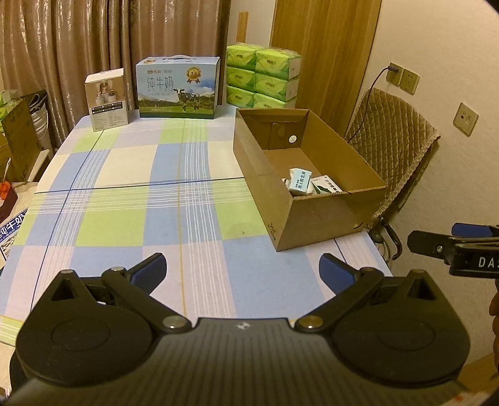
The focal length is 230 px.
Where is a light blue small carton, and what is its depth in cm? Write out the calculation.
Position in the image: (300, 183)
Edge pixels: (288, 180), (309, 184)
Size in the image = √((309 − 288)² + (184 − 180)²) = 21 px
Real size ≈ 3.1 cm
Depth = focal length × real size / size in the image = 230 × 3.1 / 21 = 34.0 cm
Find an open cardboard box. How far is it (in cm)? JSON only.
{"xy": [315, 218], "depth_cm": 37.7}
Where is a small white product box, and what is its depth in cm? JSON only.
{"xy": [107, 98], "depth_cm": 61.7}
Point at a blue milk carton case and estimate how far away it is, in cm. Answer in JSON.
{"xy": [177, 87], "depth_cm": 69.5}
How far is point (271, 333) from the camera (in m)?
0.056
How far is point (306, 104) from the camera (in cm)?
96.9
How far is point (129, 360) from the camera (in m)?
0.041
